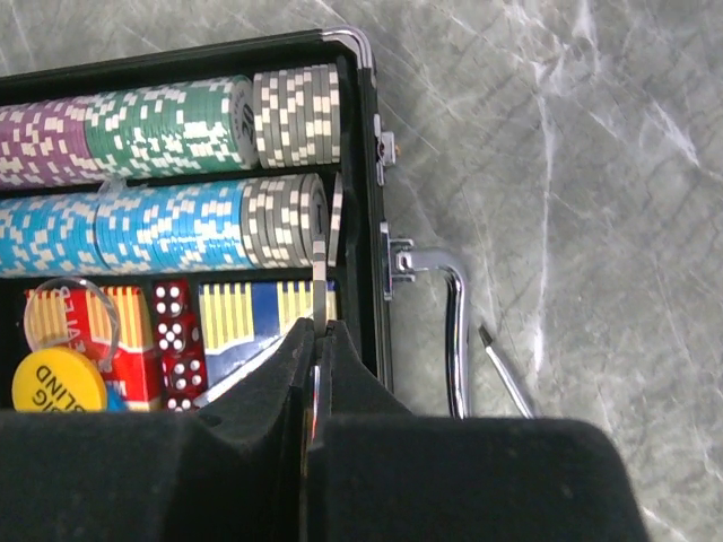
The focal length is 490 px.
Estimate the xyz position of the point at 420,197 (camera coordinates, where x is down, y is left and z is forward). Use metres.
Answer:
(-0.035, -0.028, 0.233)

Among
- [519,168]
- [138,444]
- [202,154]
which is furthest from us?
[519,168]

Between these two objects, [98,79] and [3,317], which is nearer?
[98,79]

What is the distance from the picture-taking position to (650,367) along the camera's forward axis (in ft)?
0.74

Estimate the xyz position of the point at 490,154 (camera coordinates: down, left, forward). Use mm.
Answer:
(-53, -59, 226)

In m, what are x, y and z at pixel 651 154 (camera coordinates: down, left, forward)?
(-0.051, -0.125, 0.216)

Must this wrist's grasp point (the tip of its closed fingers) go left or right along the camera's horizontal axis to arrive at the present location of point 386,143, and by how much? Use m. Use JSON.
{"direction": "right", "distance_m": 0.023}

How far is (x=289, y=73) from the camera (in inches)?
7.70

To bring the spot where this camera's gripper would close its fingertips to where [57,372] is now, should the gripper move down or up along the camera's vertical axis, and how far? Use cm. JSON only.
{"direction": "down", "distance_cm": 3.1}

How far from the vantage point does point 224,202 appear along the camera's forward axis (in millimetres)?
200

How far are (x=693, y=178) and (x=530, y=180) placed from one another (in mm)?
67

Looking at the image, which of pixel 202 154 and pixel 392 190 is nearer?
pixel 202 154

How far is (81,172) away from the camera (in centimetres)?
21.4

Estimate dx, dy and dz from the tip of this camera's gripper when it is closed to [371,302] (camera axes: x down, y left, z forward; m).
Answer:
(-0.005, -0.016, 0.058)

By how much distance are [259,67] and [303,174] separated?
0.05 metres

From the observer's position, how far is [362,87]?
197mm

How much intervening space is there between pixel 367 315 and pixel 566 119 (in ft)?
0.41

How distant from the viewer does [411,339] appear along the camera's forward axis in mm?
241

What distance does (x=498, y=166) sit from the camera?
0.741 ft

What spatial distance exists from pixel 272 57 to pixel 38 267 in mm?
145

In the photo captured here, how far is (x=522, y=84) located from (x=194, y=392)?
0.21m

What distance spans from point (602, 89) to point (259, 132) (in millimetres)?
149

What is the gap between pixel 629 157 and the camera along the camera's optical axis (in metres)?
0.22

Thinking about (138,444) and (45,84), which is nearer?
(138,444)

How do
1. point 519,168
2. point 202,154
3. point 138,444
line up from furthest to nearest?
point 519,168, point 202,154, point 138,444

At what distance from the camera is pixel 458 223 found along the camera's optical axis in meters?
0.23

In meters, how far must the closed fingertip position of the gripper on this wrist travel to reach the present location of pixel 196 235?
0.08
